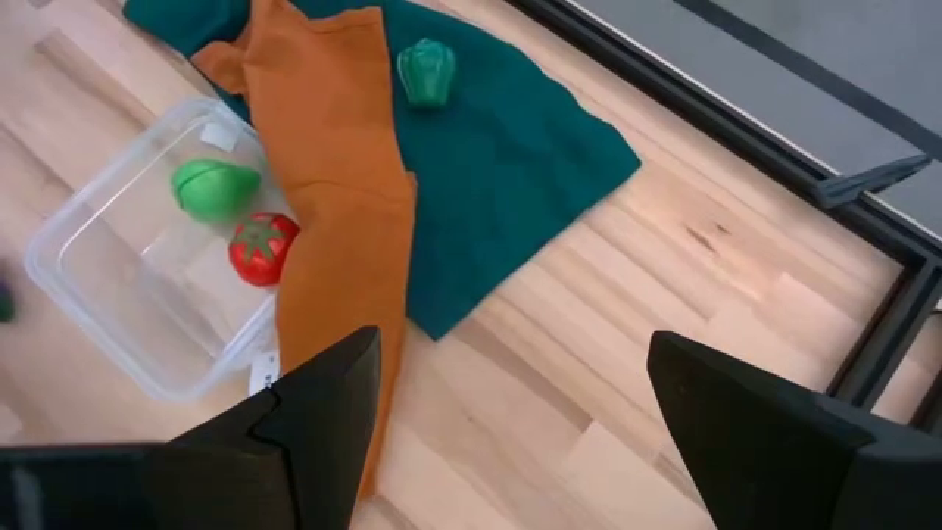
What's nearer the fingertips, the red toy tomato located at (x=267, y=234) or the dark green pepper located at (x=427, y=65)? Reply in plain English.
Answer:
The answer is the red toy tomato.
By how much should the gripper move forward to bring its tips level with the orange cloth located at (x=305, y=66) (mm)? Reply in plain English.
Answer:
About 332 mm along the axis.
Compute the distance from the fingertips to the white label located at (x=267, y=362). Use mm. Reply in plain English.
Answer:
That's about 300 mm.
Along the approach axis, how far is the teal cloth located at (x=515, y=159) ahead of the jaws (mm)? Reply in plain English.
Answer:
It's 310 mm.
To get the tool pointing straight at the orange cloth located at (x=305, y=66), which way do I go and by how much (mm)? Reply in plain English.
Answer:
Approximately 145 mm to the left and 75 mm up.
To get the tool pointing straight at the teal cloth located at (x=515, y=159), which way do I go and by how much (mm)? Reply in plain English.
Answer:
I'd say 30 mm to the right and 1 mm up.
